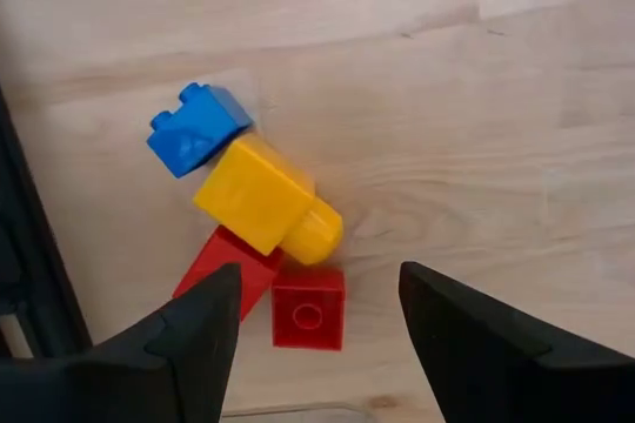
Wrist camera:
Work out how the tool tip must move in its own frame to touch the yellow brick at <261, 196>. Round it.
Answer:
1 inch to the left, 0 inches up, 2 inches forward
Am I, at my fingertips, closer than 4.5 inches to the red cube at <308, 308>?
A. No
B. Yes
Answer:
B
